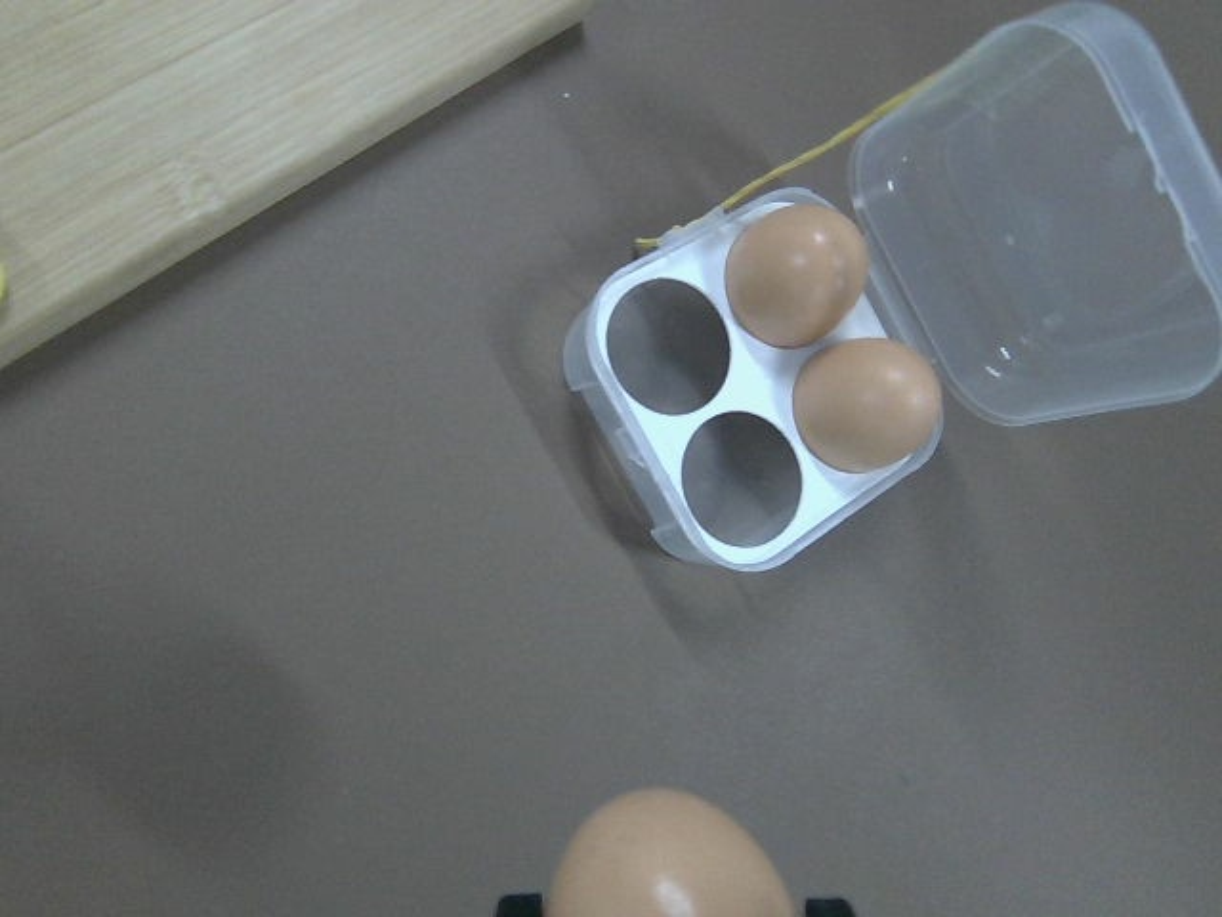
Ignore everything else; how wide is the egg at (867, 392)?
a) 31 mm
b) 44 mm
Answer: b
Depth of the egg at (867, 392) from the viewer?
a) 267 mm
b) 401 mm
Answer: a
